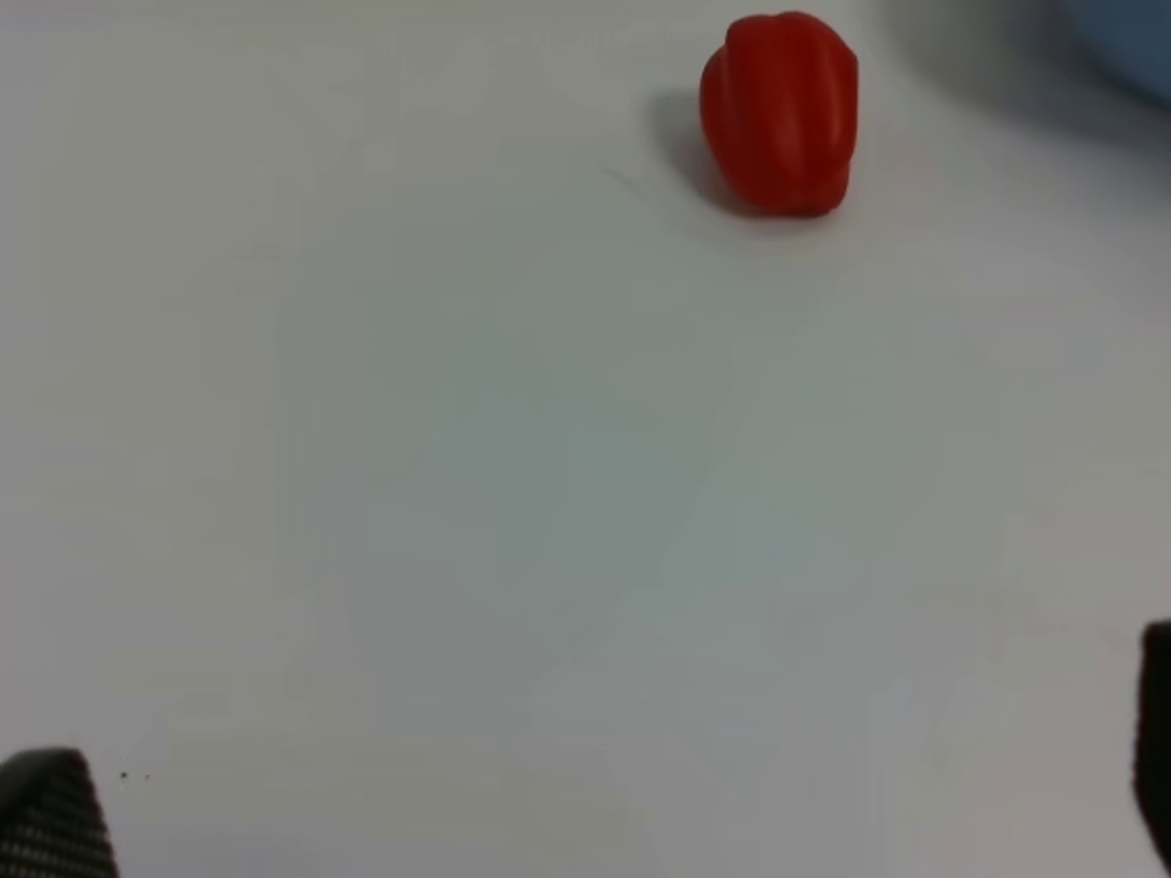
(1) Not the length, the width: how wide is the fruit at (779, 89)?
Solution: My estimate is 6.7 cm.
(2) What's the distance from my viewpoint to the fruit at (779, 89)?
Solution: 52.1 cm or so.
